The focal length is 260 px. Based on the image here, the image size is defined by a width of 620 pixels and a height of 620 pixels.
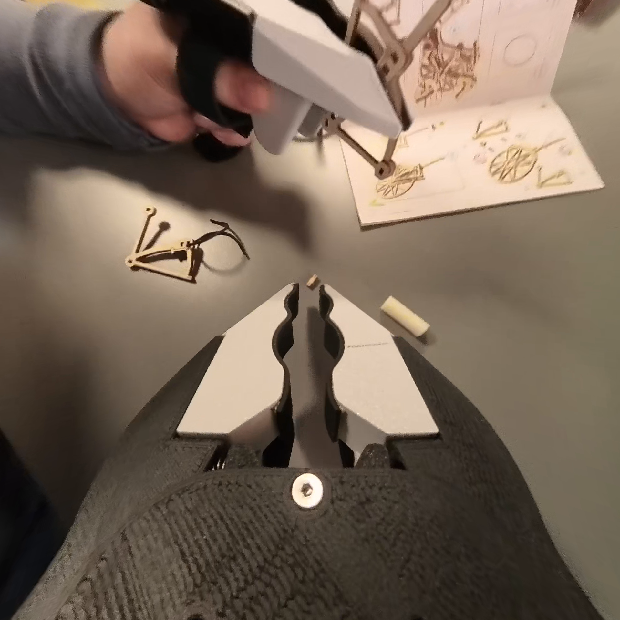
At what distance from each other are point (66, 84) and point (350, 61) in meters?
0.18

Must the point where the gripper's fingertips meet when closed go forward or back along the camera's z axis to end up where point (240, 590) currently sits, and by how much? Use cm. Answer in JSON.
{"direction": "back", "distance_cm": 11.4}

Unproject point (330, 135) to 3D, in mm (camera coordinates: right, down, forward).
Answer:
(16, -135, 202)

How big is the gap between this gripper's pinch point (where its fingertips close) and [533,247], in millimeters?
145

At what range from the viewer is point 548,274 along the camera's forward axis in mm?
159

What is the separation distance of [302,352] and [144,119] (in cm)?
18.4

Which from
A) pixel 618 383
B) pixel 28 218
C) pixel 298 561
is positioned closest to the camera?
pixel 298 561

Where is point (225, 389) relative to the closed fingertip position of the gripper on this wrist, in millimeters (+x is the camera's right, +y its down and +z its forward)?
(-24, 37, -78)

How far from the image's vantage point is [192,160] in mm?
204

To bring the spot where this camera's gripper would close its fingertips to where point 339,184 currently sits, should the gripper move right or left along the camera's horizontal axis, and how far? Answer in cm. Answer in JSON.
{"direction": "right", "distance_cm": 2.1}

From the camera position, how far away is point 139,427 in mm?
66

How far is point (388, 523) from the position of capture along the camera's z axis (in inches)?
1.80

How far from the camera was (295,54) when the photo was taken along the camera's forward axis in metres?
0.09

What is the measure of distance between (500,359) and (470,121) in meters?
0.18

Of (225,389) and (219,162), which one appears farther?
(219,162)

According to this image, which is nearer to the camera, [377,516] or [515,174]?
[377,516]

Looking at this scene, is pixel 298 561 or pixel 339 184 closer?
pixel 298 561

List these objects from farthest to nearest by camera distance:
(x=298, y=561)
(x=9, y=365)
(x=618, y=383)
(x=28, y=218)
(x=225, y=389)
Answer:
(x=28, y=218)
(x=9, y=365)
(x=618, y=383)
(x=225, y=389)
(x=298, y=561)

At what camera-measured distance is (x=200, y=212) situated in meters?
0.19

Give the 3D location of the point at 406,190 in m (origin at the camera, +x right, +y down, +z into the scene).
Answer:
(0.067, -0.084, 0.182)

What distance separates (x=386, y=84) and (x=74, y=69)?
0.19m

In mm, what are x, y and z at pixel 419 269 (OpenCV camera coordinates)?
(70, -26, 165)

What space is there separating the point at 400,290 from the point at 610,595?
0.16 meters

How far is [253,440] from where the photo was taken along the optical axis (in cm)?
6.8

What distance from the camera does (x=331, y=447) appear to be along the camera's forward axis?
0.455 ft

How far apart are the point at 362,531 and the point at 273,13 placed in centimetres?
15.2

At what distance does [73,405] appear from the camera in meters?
0.15
